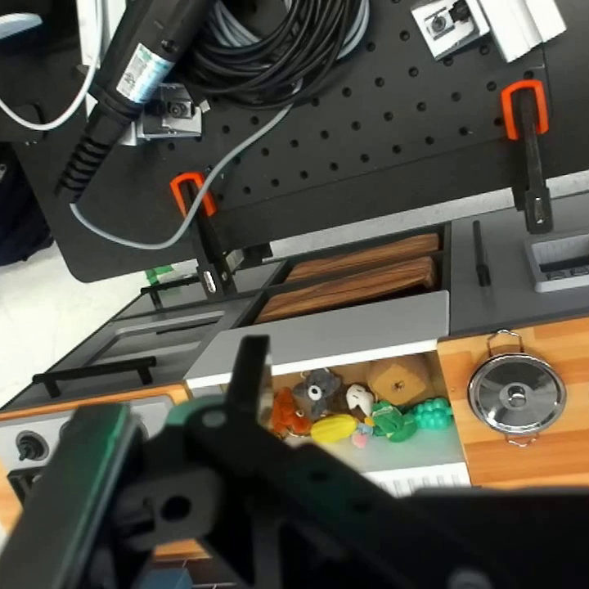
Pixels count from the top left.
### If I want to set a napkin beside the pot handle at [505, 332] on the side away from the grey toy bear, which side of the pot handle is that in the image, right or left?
right

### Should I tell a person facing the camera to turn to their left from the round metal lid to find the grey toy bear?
no

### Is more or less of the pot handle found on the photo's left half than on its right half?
less

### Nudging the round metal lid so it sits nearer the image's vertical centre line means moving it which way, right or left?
left

